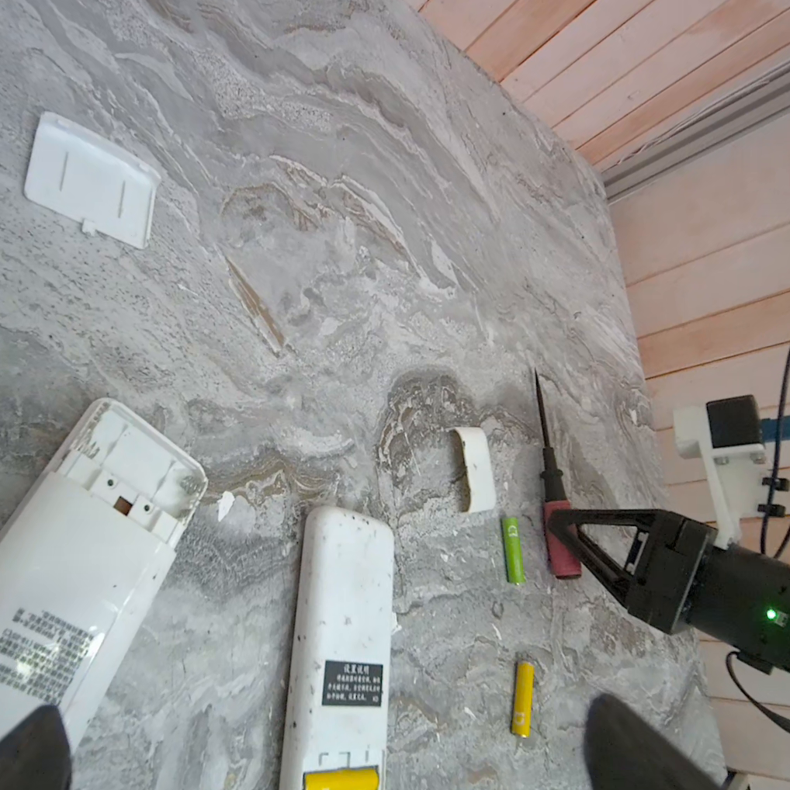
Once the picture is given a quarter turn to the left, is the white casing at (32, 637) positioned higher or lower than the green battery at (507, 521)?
lower
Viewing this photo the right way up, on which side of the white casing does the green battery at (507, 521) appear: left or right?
right
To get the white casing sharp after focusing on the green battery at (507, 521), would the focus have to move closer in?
yes
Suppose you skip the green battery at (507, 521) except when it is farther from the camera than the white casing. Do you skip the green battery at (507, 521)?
no
